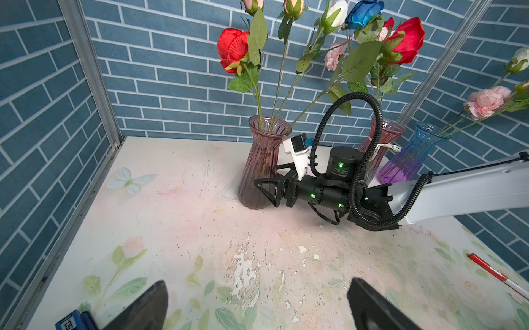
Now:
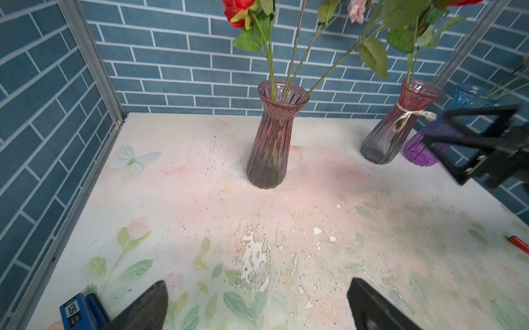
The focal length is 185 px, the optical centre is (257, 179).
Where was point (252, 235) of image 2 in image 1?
[243, 253]
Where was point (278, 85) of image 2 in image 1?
[266, 119]
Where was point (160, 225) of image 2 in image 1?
[155, 244]
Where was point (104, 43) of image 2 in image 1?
[110, 75]
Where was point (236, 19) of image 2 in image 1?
[230, 67]
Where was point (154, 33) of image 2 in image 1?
[157, 69]
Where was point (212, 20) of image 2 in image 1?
[210, 61]
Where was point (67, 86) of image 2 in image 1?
[73, 112]
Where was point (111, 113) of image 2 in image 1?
[109, 137]
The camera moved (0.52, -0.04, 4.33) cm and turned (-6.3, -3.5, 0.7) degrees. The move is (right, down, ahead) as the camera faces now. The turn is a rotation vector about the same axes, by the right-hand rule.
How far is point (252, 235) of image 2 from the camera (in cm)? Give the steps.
Match in image 1: (243, 253)
Lens distortion: small, but non-square pixels can throw off triangulation
Estimated depth ≈ 39.1 cm
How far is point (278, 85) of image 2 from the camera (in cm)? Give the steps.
Match in image 1: (266, 119)
Lens distortion: small, but non-square pixels can throw off triangulation
Estimated depth ≈ 38.0 cm
